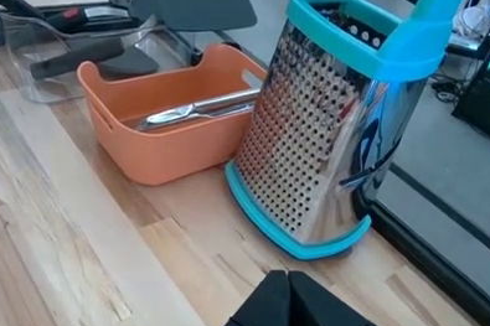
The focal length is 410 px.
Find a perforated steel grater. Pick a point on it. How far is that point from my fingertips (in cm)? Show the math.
Where the fingertips would meet: pixel (289, 287), depth ≈ 10.9 cm
Perforated steel grater: pixel (355, 61), depth ≈ 27.6 cm
Forward = object depth - fingertip depth = 27.6 - 10.9 = 16.7 cm
Right of the fingertips ≈ 6.2 cm
Down from the fingertips ≈ -12.6 cm
Straight-line distance = √(forward² + right² + down²) = √(16.7² + 6.2² + (-12.6)²) = 21.8 cm
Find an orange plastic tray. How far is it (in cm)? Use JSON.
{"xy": [163, 154], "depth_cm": 38.5}
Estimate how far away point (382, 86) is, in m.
0.28
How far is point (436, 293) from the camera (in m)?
0.41
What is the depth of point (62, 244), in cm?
36.0
